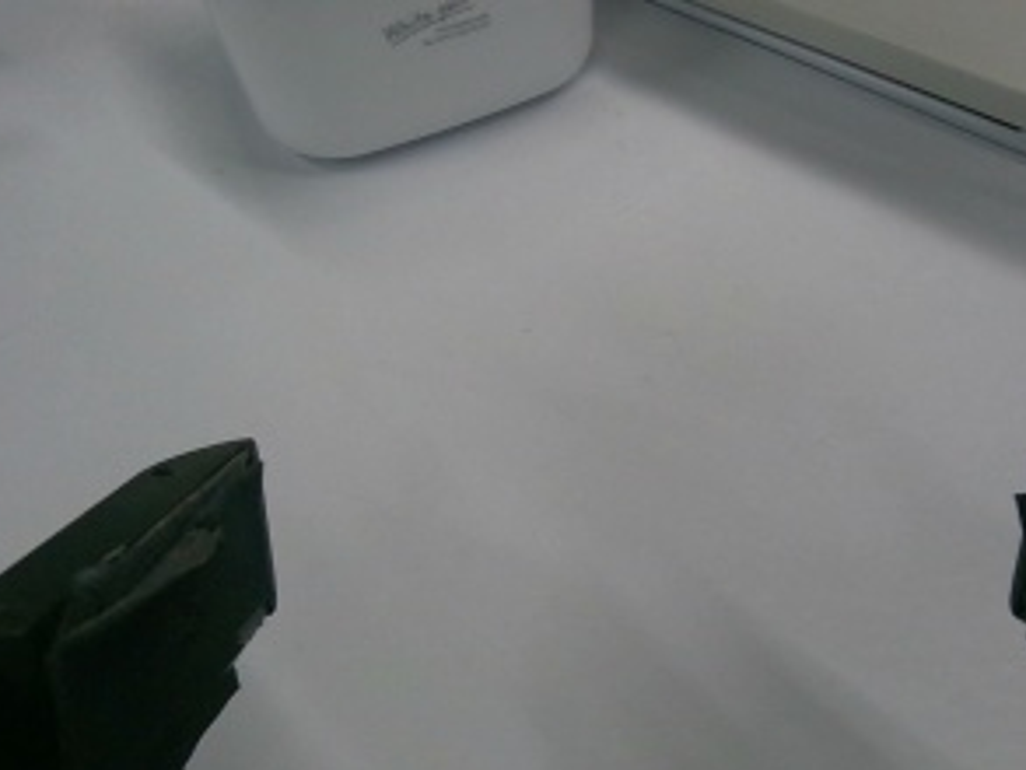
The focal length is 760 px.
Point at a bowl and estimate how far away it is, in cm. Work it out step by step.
Position in the image: (400, 71)
Edge pixels: (239, 78), (572, 78)
Size in pixels = 572 - 239 = 333 px
Actual size: about 9.5 cm
Distance from the camera = focal length * actual size / size in pixels = 760 * 9.5 / 333 = 21.7 cm
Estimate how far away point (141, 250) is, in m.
0.206
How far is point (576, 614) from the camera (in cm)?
14.2
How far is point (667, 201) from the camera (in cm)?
20.7
